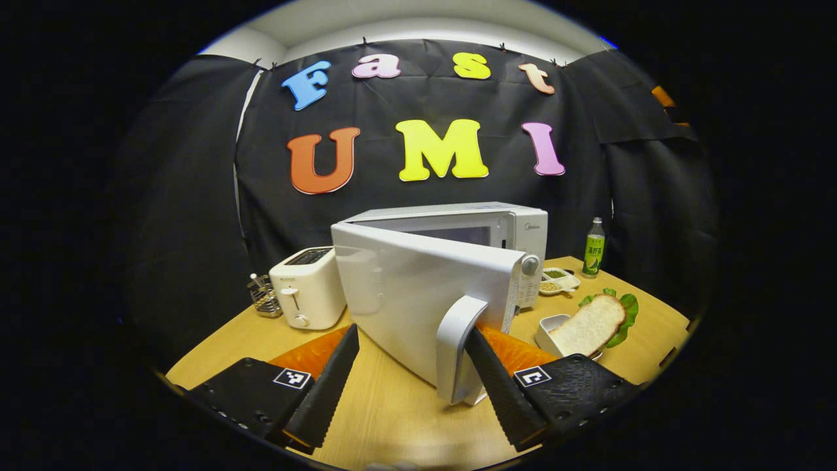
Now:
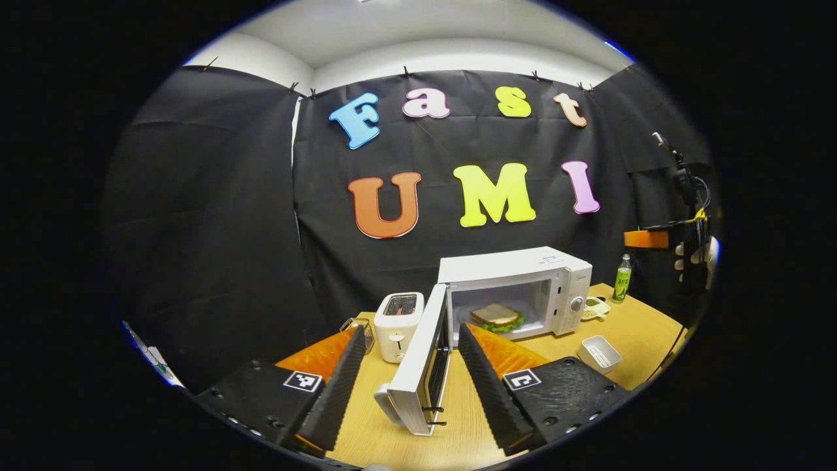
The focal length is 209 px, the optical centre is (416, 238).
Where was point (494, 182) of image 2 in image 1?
[441, 136]
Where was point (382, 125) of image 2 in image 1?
[330, 87]
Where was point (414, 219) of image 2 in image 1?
[349, 173]
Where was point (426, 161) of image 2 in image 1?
[368, 117]
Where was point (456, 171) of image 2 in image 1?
[399, 125]
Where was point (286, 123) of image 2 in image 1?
[242, 93]
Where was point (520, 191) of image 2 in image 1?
[471, 146]
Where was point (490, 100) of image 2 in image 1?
[446, 63]
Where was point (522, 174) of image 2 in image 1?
[475, 130]
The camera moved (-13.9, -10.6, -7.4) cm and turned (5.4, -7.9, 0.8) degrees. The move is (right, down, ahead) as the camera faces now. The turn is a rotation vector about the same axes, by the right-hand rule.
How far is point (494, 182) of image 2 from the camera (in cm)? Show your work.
Same point in image 1: (441, 136)
Lens distortion: too large to triangulate
Estimated depth ≈ 80.6 cm
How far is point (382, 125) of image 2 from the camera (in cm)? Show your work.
Same point in image 1: (330, 87)
Lens distortion: too large to triangulate
Estimated depth ≈ 79.9 cm
